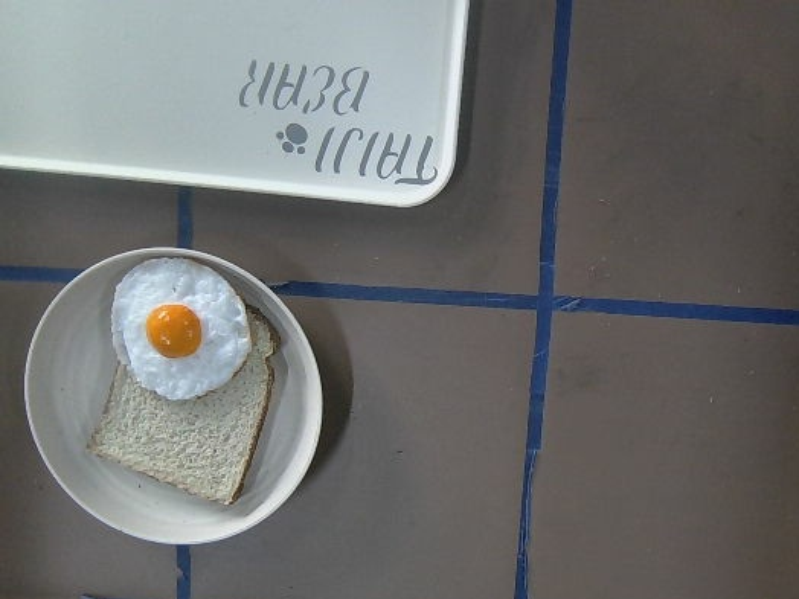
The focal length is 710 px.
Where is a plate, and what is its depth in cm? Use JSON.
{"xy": [69, 372], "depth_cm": 47.8}
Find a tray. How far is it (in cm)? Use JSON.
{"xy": [302, 98], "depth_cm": 46.2}
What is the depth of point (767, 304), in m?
0.474
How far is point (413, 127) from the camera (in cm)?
46.2
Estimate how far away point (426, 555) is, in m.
0.505
